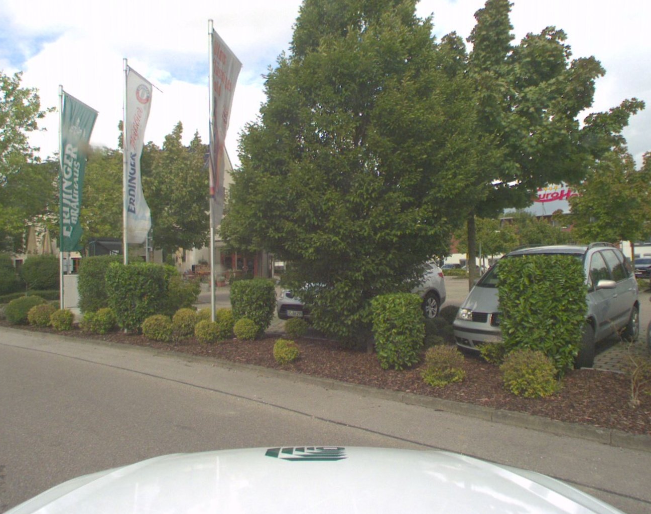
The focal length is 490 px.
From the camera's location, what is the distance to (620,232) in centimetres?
1850

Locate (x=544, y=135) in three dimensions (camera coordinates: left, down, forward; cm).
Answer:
(-378, -208, 873)

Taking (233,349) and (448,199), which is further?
(233,349)

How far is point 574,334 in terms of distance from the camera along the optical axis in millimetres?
5679

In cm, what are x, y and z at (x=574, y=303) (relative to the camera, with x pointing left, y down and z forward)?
(-279, 52, 566)

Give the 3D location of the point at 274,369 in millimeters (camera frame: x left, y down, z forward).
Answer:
(696, 1477, 6442)

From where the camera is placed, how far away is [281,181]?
22.1ft

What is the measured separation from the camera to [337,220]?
6.09m

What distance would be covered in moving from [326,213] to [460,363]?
2392 millimetres

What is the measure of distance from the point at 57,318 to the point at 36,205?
22323mm

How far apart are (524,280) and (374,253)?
1859 millimetres

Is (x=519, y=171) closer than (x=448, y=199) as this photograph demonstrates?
No

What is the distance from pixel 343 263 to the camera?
6598mm

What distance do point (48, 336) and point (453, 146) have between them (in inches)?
387

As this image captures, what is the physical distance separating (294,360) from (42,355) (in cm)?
507

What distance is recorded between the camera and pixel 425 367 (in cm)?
590

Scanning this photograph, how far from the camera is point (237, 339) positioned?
1005 cm

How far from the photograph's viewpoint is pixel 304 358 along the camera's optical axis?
23.5ft

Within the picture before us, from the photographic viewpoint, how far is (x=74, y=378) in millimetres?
6886

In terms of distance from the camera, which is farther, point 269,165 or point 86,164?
point 86,164

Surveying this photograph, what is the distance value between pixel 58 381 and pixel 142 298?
144 inches

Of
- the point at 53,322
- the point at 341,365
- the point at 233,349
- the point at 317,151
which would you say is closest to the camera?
the point at 317,151

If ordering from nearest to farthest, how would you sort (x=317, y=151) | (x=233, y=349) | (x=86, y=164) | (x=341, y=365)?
(x=317, y=151) < (x=341, y=365) < (x=233, y=349) < (x=86, y=164)
